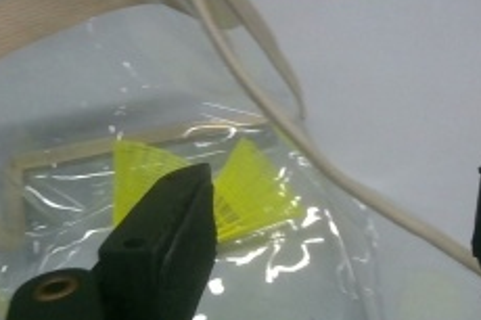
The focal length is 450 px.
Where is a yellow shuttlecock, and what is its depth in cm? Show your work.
Pixel: (256, 201)
Opposite edges: (234, 150), (260, 226)
Apparent size = sqrt((260 - 234)^2 + (226 - 150)^2) = 80 px
Actual size ≈ 5.2 cm
Depth = focal length * actual size / apparent size = 450 * 5.2 / 80 = 29.2 cm
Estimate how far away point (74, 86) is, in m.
0.316
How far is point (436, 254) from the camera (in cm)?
34.0
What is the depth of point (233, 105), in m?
0.341
